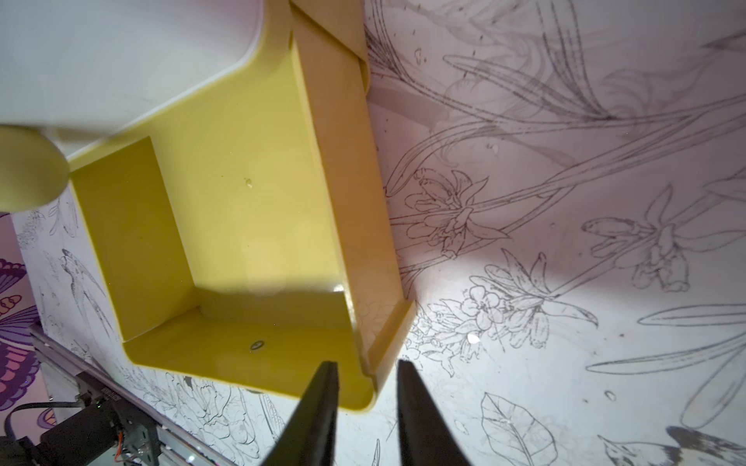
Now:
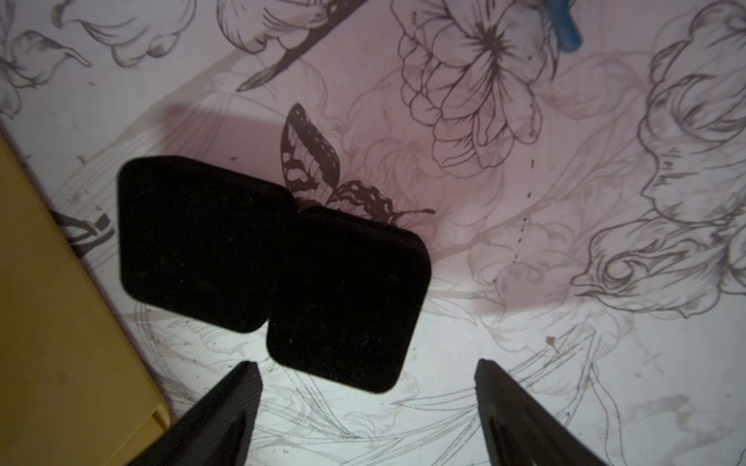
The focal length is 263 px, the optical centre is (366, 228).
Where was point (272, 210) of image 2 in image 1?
moved
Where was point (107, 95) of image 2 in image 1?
out of view
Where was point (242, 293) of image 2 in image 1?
moved
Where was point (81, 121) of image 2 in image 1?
out of view
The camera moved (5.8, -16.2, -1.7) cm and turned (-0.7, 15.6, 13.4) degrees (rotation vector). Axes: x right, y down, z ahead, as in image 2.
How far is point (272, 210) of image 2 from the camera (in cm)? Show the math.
Same point in image 1: it moved, so can't triangulate
Estimated depth ≈ 8.7 cm
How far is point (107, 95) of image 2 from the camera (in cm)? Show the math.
Same point in image 1: out of view, so can't triangulate
Estimated depth ≈ 10.5 cm
